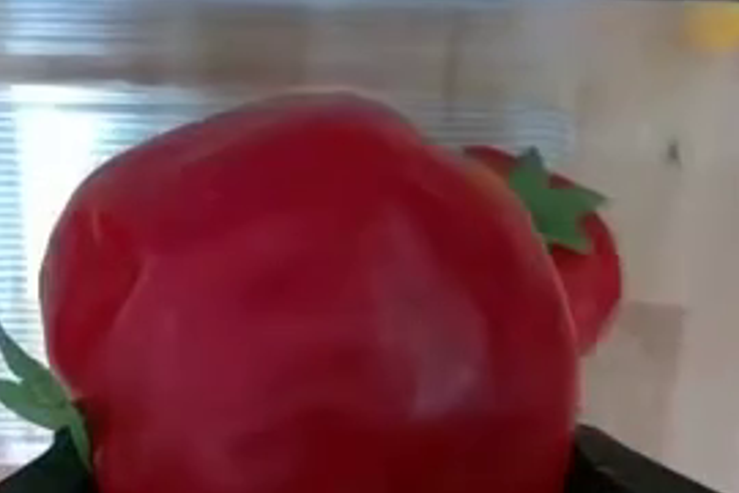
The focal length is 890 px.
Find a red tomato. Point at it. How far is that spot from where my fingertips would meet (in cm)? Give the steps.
Where the fingertips would meet: pixel (337, 474), depth ~ 11.0 cm
Red tomato: pixel (313, 376), depth ~ 8.2 cm
Ahead = object depth - fingertip depth = 8.2 - 11.0 = -2.8 cm
Right of the fingertips ~ -0.5 cm
Down from the fingertips ~ -1.4 cm
Straight-line distance = sqrt(ahead**2 + right**2 + down**2) = sqrt((-2.8)**2 + (-0.5)**2 + (-1.4)**2) = 3.2 cm
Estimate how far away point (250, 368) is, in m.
0.082
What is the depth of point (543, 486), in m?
0.091
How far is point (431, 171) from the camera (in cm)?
9.0
